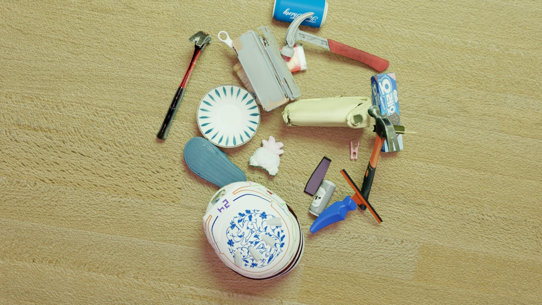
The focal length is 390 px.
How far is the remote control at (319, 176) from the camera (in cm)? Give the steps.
Edges: (327, 157), (307, 194)
Actual span across the line of sight ≈ 12.5 cm
Span in the image = √((327 − 307)² + (194 − 157)²) = 42 px
Distance = focal length × actual span ÷ span in the image = 390 × 12.5 ÷ 42 = 116.1 cm
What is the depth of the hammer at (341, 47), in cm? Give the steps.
Edges: (281, 48), (389, 65)
Actual span across the line of sight ≈ 30.4 cm
Span in the image = √((389 − 281)² + (65 − 48)²) = 109 px
Distance = focal length × actual span ÷ span in the image = 390 × 30.4 ÷ 109 = 108.8 cm
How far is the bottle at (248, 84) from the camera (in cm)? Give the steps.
Edges: (238, 61), (261, 106)
Actual span across the line of sight ≈ 14.6 cm
Span in the image = √((261 − 238)² + (106 − 61)²) = 51 px
Distance = focal length × actual span ÷ span in the image = 390 × 14.6 ÷ 51 = 111.6 cm
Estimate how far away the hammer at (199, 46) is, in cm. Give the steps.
Edges: (206, 32), (156, 137)
Actual span across the line of sight ≈ 32.5 cm
Span in the image = √((206 − 156)² + (137 − 32)²) = 116 px
Distance = focal length × actual span ÷ span in the image = 390 × 32.5 ÷ 116 = 109.3 cm
